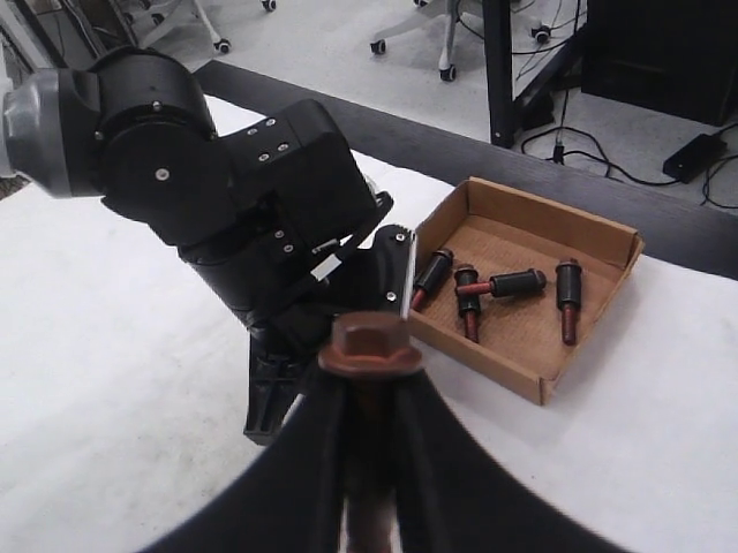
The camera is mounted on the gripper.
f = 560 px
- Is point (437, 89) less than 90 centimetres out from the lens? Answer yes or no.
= No
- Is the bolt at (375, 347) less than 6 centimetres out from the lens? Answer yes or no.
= No
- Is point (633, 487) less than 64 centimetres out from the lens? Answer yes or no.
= Yes
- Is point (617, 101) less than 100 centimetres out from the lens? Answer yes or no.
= No
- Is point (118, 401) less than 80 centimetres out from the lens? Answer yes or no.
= Yes
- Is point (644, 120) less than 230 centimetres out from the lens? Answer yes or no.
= Yes
